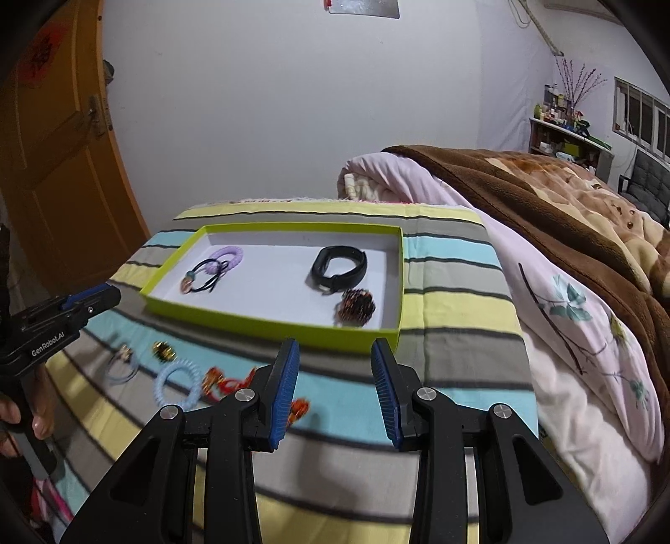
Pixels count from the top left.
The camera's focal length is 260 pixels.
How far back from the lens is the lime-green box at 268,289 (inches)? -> 10.6
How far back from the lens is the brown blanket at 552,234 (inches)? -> 15.5
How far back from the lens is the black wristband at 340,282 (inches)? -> 9.9
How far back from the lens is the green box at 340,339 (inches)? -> 7.6
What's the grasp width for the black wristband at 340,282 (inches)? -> 2.1
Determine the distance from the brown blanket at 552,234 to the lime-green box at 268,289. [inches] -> 22.1
